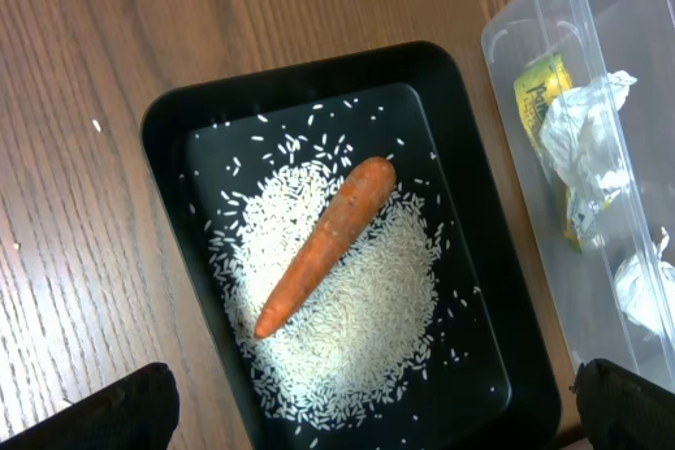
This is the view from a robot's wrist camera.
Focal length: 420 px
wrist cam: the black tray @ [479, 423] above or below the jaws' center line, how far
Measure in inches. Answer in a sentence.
For the arm to point straight at the black tray @ [479, 423], its up/down shift in the gripper's own frame is 7.1in down.
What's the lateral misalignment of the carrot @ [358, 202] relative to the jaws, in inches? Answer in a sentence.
With respect to the gripper tips, the lateral displacement of the carrot @ [358, 202] is 0.3in to the left.
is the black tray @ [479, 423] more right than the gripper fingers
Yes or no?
yes
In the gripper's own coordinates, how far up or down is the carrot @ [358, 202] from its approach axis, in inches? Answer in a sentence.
The gripper's vertical error to the carrot @ [358, 202], expressed in its own frame, is 0.8in down.
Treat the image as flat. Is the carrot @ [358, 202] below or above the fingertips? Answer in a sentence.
The carrot @ [358, 202] appears above the fingertips in the image.
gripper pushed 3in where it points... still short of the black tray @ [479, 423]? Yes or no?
yes
